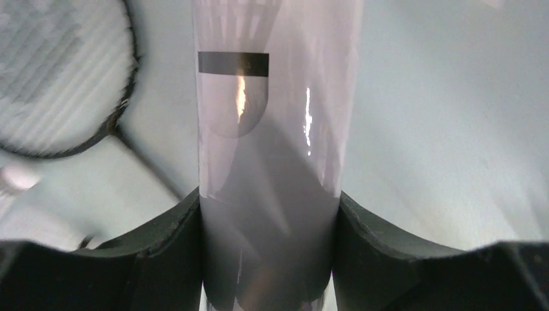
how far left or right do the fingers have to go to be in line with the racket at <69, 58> 17 centimeters to the left.
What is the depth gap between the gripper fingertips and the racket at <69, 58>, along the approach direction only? 13 centimeters.
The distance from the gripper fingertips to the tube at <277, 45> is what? 9 centimeters.
